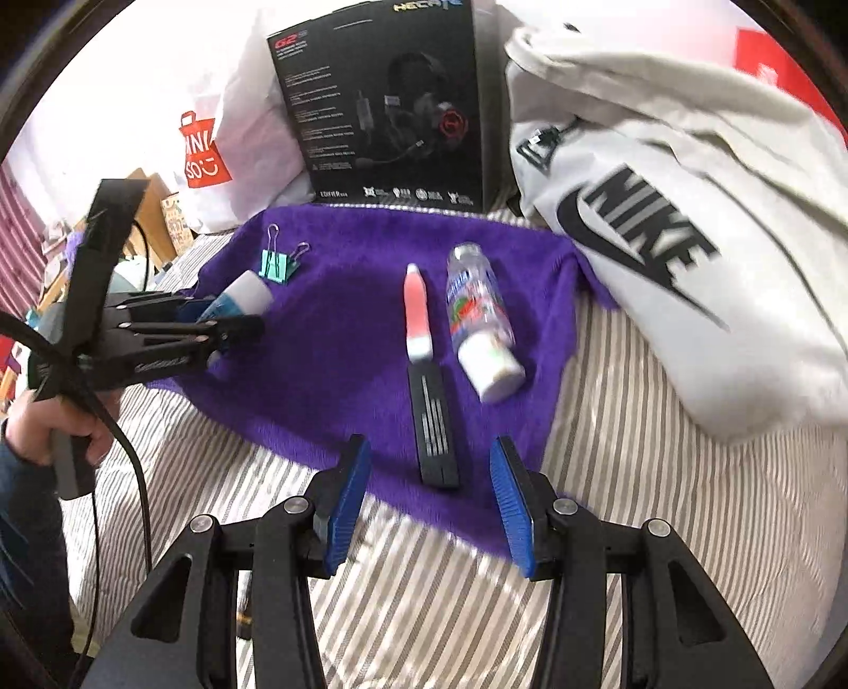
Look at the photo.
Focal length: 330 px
Operator: Planning a pinch grasp on the white cap @ 490,364: how wide is it?
1: 5.4 cm
2: 1.4 cm
3: 2.7 cm
Robot: 3: 2.7 cm
Operator: How long does the white cap @ 490,364 measure from end to end?
1: 1.9 cm
2: 4.1 cm
Robot: 2: 4.1 cm
Operator: Now find how far the white cap @ 490,364 is from the purple towel @ 325,374.
1: 20.6 cm
2: 37.5 cm
3: 11.3 cm
4: 6.2 cm
Robot: 3: 11.3 cm
